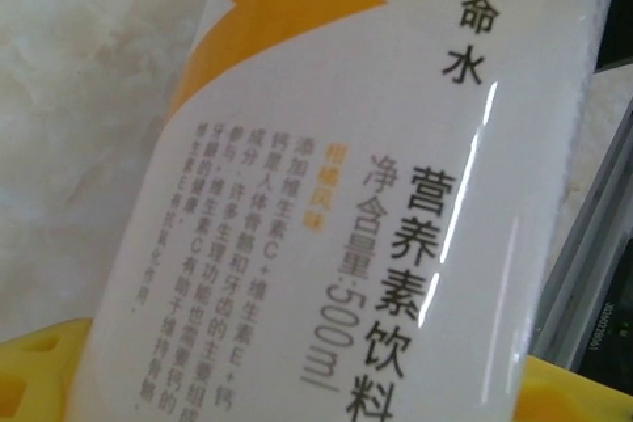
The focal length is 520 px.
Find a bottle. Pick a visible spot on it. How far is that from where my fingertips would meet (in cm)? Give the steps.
Where the fingertips would meet: pixel (261, 356), depth ≈ 9.4 cm
Bottle: pixel (320, 300), depth ≈ 5.2 cm
Forward = object depth - fingertip depth = 5.2 - 9.4 = -4.2 cm
Right of the fingertips ≈ 0.6 cm
Down from the fingertips ≈ -2.1 cm
Straight-line distance = √(forward² + right² + down²) = √((-4.2)² + 0.6² + (-2.1)²) = 4.7 cm
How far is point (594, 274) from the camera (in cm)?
38.9
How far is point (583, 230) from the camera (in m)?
0.394
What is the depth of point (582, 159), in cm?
40.4
